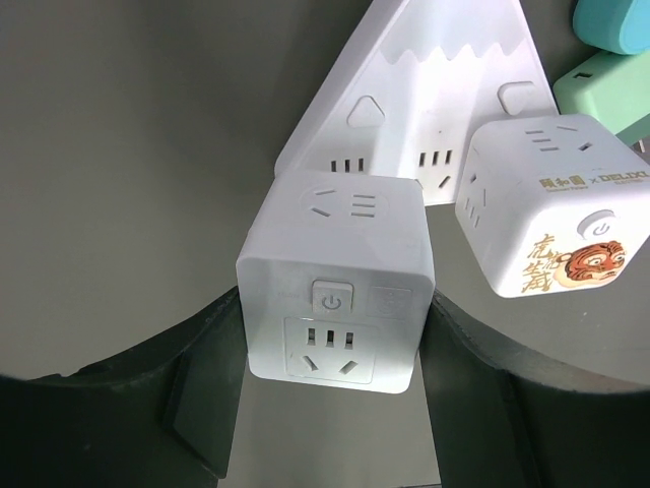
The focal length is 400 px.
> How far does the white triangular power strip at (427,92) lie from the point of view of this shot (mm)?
Approx. 164 millimeters.
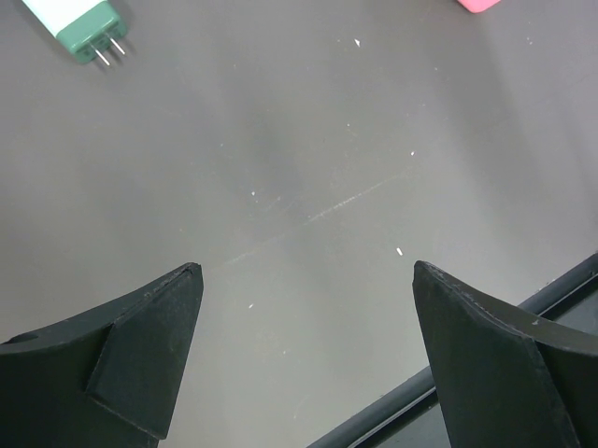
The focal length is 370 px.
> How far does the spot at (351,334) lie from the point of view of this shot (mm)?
Approx. 330 millimeters.
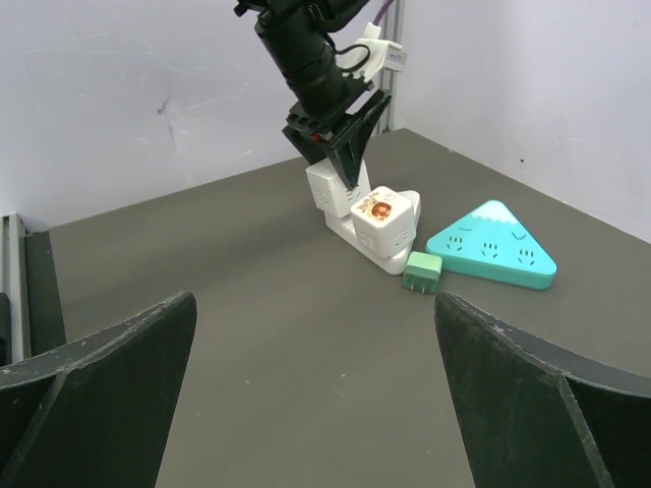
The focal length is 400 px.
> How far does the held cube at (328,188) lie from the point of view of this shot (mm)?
Approx. 504 millimeters.
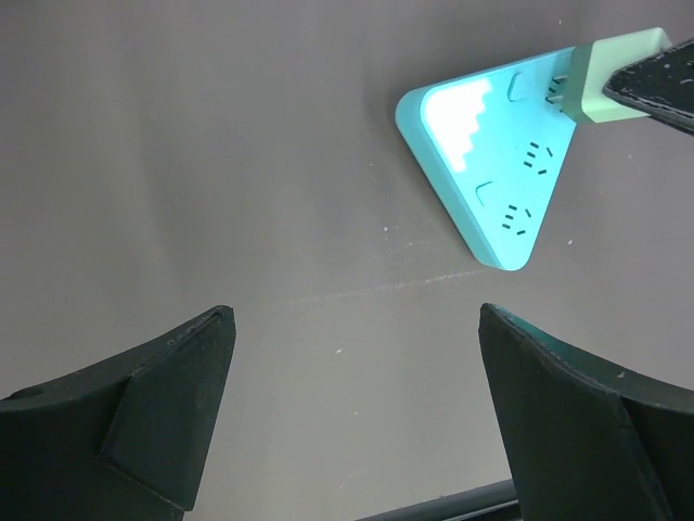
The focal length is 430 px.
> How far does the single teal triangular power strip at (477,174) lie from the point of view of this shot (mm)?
Approx. 264 millimeters.
